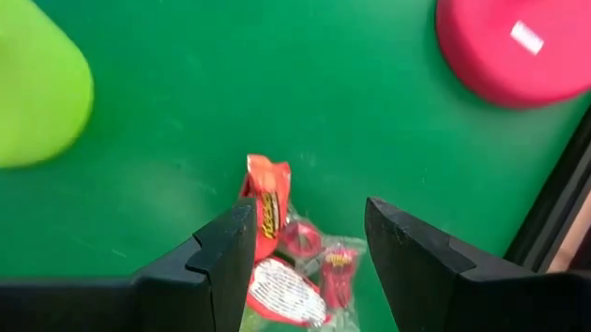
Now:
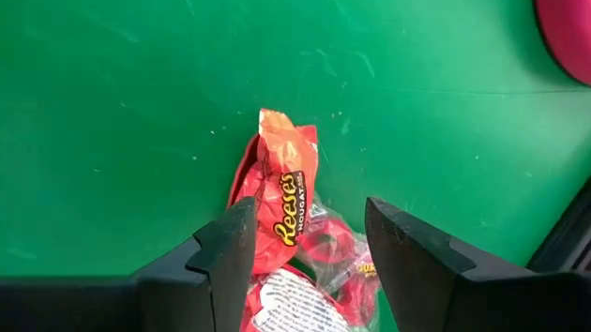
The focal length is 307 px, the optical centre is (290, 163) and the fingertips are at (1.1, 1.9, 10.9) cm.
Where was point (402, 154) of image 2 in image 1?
[359, 175]
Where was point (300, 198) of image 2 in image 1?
[275, 208]
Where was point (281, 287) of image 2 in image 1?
[270, 270]
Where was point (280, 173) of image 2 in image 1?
[261, 194]
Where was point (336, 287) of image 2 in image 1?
[310, 272]
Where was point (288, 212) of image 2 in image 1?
[266, 216]
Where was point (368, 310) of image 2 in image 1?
[342, 293]
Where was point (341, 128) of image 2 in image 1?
[310, 163]
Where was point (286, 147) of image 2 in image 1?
[263, 175]
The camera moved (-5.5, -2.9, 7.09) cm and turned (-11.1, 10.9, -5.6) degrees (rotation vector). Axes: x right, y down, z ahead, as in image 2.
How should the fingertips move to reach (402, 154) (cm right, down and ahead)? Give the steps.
Match in image 1: (359, 175)
Lens distortion: small
Corrected for the turn = (359, 175) rotated by (11.1, -10.9, 5.6) degrees = (301, 119)
Parallax in x = 301 - 402 = -101 px
Pixels from centre = 301 - 290 = 11 px
Depth = (focal length * move right - pixels from centre * move ahead) / parallax = (307 * (-5.5) - 11 * 7.09) / (-101) = (-1688.5 - 77.99) / (-101) = -1766.49 / (-101) = 17.5 cm
Right of the camera = (x - centre x) * depth / focal length = (402 - 290) * 17.5 / 307 = 6.4 cm
Down from the camera = (y - centre y) * depth / focal length = (154 - 163) * 17.5 / 307 = -0.5 cm
From the fingertips = (right, down, depth) - fingertips = (6.4, -0.5, 17.5) - (1.1, 1.9, 10.9) = (5.3, -2.4, 6.6) cm
Between the fingers? no
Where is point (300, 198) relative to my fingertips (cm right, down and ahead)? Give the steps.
Match in image 1: (275, 208)
Lens distortion: small
Corrected for the turn = (275, 208) rotated by (11.1, -10.9, 5.6) degrees = (214, 144)
Parallax in x = 214 - 300 = -86 px
Pixels from centre = 214 - 290 = -76 px
Depth = (focal length * move right - pixels from centre * move ahead) / parallax = (307 * (-5.5) - (-76) * 7.09) / (-86) = (-1688.5 - (-538.84)) / (-86) = -1149.66 / (-86) = 13.4 cm
Right of the camera = (x - centre x) * depth / focal length = (300 - 290) * 13.4 / 307 = 0.4 cm
Down from the camera = (y - centre y) * depth / focal length = (198 - 163) * 13.4 / 307 = 1.5 cm
From the fingertips = (right, down, depth) - fingertips = (0.4, 1.5, 13.4) - (1.1, 1.9, 10.9) = (-0.7, -0.4, 2.5) cm
Between the fingers? no
